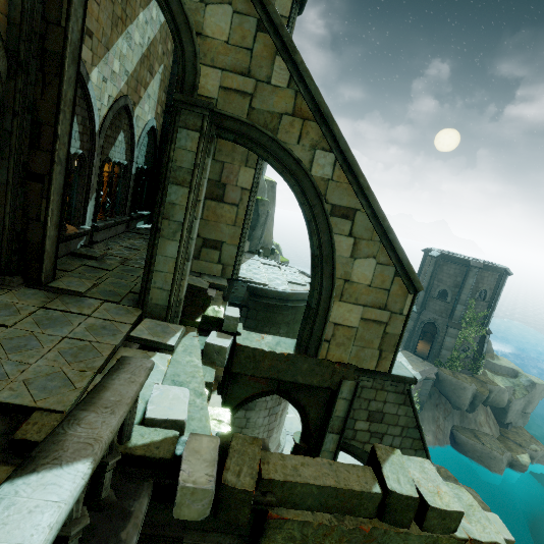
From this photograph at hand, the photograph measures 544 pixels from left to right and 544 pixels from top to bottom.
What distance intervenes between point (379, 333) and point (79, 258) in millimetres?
8888

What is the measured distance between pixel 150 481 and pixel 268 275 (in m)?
10.7

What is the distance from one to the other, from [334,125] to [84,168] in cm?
796

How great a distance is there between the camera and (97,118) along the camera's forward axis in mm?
9860

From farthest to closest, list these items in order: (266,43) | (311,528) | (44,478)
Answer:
(266,43) → (311,528) → (44,478)

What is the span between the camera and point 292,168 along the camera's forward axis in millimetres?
6890

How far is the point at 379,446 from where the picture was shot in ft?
15.5

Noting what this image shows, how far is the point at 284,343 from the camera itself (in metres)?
8.32

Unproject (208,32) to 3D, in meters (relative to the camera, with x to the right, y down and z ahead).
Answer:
(-1.24, -4.66, 6.02)

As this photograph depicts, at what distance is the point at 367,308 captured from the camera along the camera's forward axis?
309 inches

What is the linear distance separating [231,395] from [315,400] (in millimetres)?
2105

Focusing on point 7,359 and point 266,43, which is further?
point 266,43

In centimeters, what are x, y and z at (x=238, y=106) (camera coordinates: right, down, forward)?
(-68, -338, 642)

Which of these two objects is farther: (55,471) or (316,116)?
(316,116)

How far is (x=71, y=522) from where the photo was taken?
7.42 feet

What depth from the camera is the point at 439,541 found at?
417cm

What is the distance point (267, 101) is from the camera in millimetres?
6452

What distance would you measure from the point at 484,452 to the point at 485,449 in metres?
0.24

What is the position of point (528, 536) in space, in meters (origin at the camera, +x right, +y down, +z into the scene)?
(18.73, 19.26, 25.86)

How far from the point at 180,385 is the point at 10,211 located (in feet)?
16.8

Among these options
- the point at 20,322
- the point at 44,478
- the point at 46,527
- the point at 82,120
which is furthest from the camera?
the point at 82,120

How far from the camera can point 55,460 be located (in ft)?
6.19

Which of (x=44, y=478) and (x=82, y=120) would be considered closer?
(x=44, y=478)
